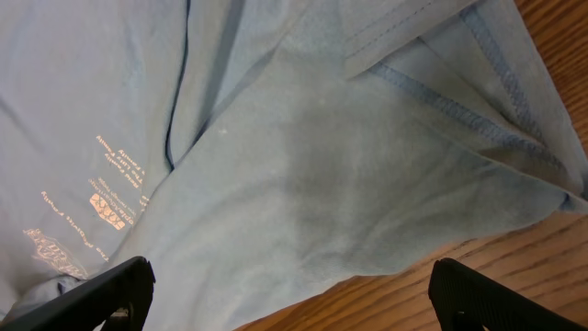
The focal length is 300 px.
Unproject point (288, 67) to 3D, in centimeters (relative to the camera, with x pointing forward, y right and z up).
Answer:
(16.4, -0.2, 5.3)

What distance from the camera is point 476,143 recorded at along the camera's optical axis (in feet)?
0.476

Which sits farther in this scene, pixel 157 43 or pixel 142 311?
pixel 157 43

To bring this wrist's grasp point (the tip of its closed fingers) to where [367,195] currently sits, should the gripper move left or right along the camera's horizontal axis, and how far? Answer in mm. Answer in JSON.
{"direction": "right", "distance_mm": 45}

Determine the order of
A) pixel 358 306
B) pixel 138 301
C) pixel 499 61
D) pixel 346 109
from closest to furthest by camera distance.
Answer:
pixel 138 301
pixel 499 61
pixel 346 109
pixel 358 306

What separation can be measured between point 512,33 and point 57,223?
15.86 inches

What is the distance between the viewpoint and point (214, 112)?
0.629ft

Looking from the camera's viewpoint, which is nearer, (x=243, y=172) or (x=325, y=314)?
(x=243, y=172)

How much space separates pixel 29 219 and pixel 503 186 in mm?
436

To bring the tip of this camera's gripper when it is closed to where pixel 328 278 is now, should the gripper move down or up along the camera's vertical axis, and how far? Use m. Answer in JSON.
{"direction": "down", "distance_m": 0.045}

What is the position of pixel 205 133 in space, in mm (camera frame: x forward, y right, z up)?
(200, -58, 21)

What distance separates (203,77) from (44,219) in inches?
10.64

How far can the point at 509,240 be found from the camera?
0.515 feet

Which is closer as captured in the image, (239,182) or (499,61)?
(499,61)

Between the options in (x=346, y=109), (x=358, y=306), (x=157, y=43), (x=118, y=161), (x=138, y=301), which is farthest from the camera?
(x=118, y=161)

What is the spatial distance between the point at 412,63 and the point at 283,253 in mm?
148

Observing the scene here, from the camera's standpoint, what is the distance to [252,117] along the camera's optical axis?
0.183m

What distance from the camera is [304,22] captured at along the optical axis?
0.153m

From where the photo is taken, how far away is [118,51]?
200 millimetres

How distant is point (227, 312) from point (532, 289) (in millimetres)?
223

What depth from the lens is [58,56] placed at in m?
0.221

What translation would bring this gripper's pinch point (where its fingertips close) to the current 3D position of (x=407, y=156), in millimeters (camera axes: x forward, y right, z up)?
(64, 62, 39)

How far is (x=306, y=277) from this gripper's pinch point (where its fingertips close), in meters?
0.131

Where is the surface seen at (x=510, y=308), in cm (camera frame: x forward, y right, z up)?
(6.3, 4.6, -3.1)

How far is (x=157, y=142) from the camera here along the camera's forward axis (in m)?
0.218

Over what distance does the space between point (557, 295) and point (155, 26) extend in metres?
0.276

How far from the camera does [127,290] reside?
0.081 meters
